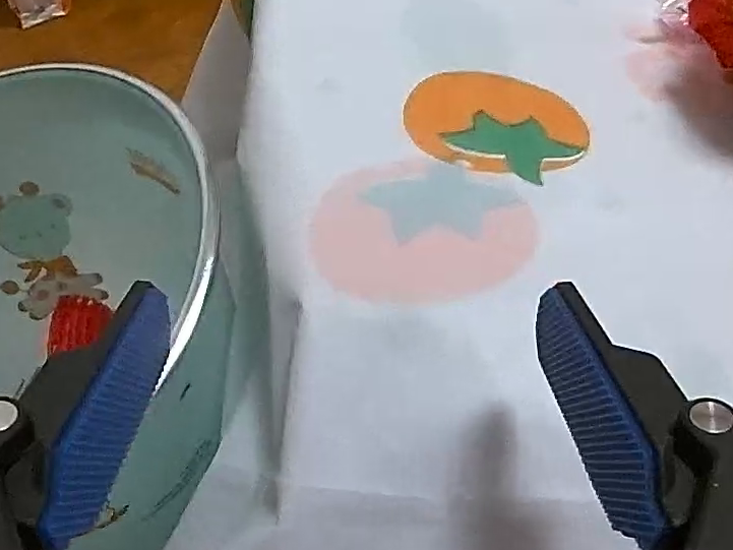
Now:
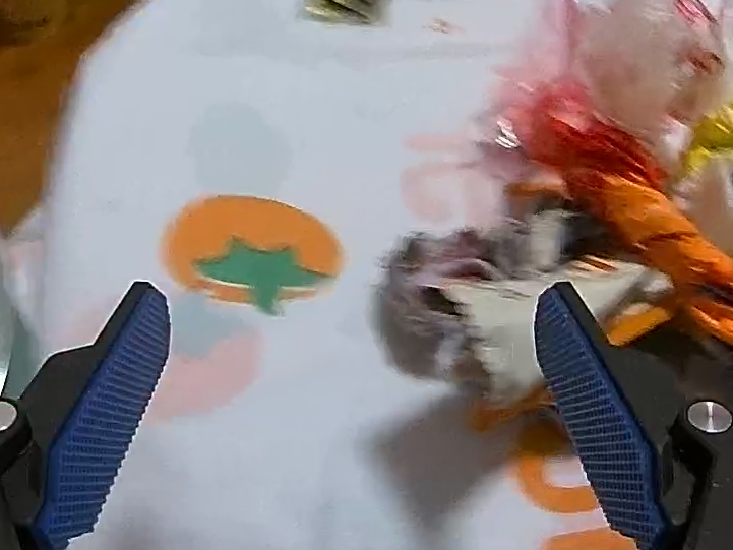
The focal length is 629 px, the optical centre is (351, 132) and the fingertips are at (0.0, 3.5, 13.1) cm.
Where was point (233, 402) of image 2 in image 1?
[515, 275]
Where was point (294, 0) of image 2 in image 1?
out of view
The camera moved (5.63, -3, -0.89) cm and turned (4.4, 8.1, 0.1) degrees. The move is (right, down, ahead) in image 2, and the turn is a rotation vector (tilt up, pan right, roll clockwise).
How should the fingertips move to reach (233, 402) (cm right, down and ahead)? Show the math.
Match in image 1: (515, 275)
Lens distortion: too large to triangulate
Estimated depth ≈ 17.4 cm
Right of the camera ≈ -3.5 cm
Down from the camera ≈ 8.1 cm
Offset = (right, down, depth) − fingertips = (-3.5, 8.1, 17.4) − (0.0, 3.5, 13.1) = (-3.5, 4.6, 4.3) cm
Between the fingers? no
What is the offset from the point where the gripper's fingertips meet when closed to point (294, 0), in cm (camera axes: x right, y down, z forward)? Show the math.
Match in image 1: out of view, so can't triangulate
Estimated depth ≈ 36.4 cm
Right of the camera ≈ -3.4 cm
Down from the camera ≈ -7.8 cm
Offset = (right, down, depth) − fingertips = (-3.4, -7.8, 36.4) − (0.0, 3.5, 13.1) = (-3.4, -11.3, 23.3) cm
Between the fingers? no
